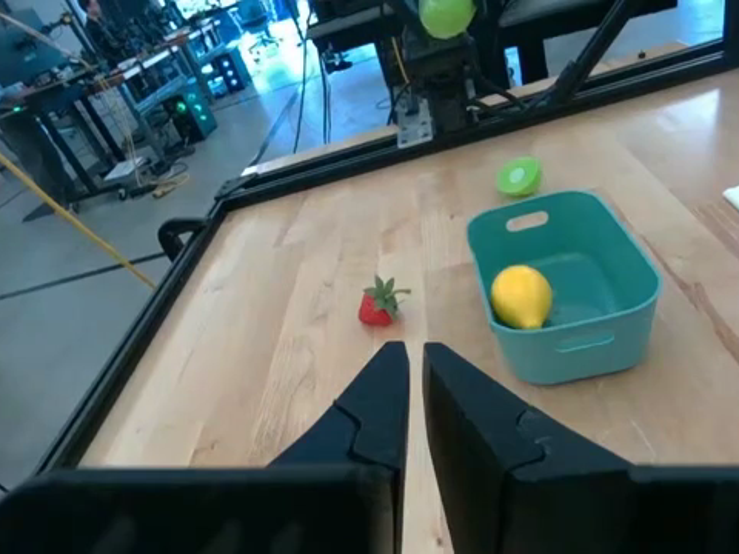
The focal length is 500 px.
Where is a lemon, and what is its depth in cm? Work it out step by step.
Position in the image: (519, 287)
Endpoints: (491, 297), (551, 297)
Apparent size = 551 - 491 = 60 px
Physical size ≈ 4.1 cm
Distance from the camera = focal length · physical size / apparent size = 500 · 4.1 / 60 = 34.2 cm
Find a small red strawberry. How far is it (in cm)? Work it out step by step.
Position in the image: (379, 302)
Endpoints: (370, 324), (392, 278)
Apparent size = √((392 - 370)² + (324 - 278)²) = 51 px
Physical size ≈ 4.3 cm
Distance from the camera = focal length · physical size / apparent size = 500 · 4.3 / 51 = 42.2 cm
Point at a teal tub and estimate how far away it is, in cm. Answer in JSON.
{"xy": [558, 231], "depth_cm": 40.9}
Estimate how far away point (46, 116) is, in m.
3.579
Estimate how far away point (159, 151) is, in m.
3.942
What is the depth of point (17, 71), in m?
3.423
